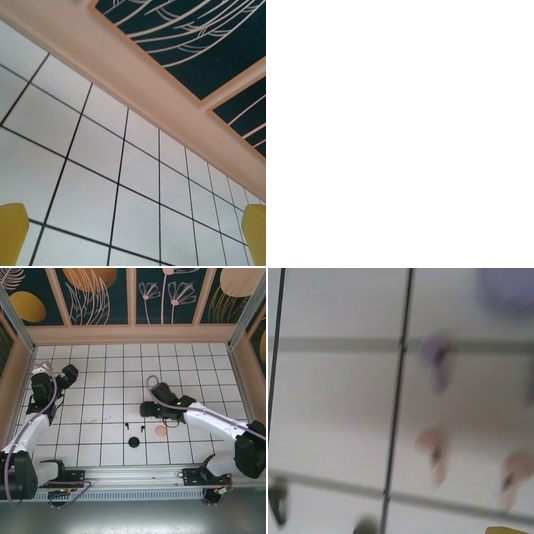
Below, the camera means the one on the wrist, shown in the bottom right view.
how long is the thing, the black earbuds located at 276,500
(Unit: mm)

Approximately 34 mm.

Can you estimate how wide the black earbuds located at 276,500 actually is in mm?

Approximately 14 mm.

Tell me how far it is between the black earbuds located at 276,500 and the lavender case located at 525,282. (Unit: mm)

Approximately 210 mm.

Estimate the camera's range to the lavender case located at 525,282. (Unit: mm)

Approximately 149 mm.

